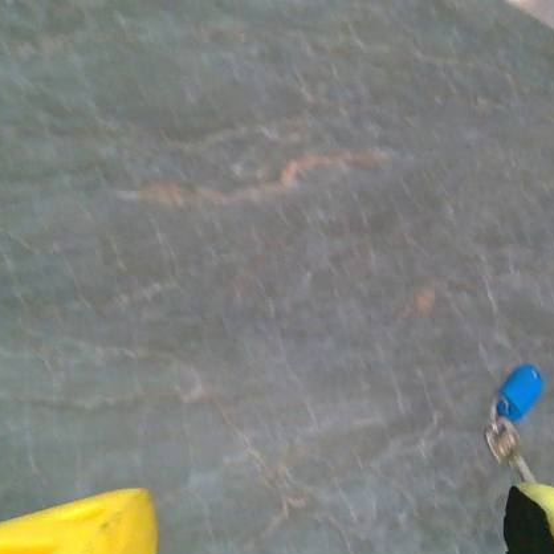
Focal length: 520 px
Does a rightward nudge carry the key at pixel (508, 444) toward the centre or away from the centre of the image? Away from the centre
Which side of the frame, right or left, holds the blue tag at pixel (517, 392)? Right
